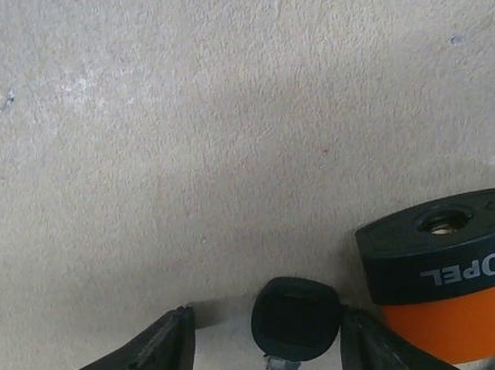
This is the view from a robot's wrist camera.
Prompt: If a perception system reported the padlock's side relative to the gripper in the camera view without error, which side would it report, right or left?
Response: right

Prompt: The padlock would end up on which side, left or right, if the picture were turned through 360°?
Response: right

